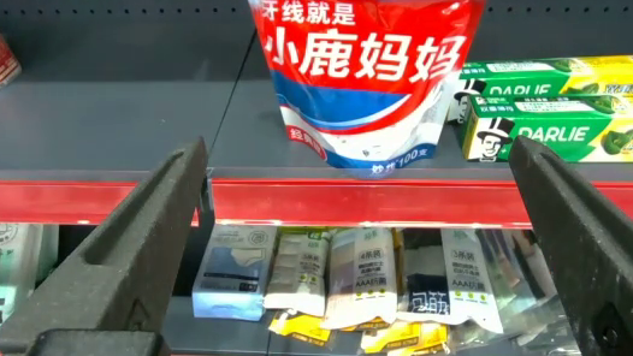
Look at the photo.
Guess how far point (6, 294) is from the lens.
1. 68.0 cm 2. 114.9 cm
1. 68.0 cm
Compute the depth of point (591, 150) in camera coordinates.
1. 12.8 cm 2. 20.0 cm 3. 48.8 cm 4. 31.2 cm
4. 31.2 cm
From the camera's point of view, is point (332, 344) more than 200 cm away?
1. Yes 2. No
2. No
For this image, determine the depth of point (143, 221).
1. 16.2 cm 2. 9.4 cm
2. 9.4 cm
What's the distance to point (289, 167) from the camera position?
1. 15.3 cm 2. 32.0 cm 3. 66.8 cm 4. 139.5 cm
2. 32.0 cm
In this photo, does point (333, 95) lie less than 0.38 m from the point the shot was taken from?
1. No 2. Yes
2. Yes
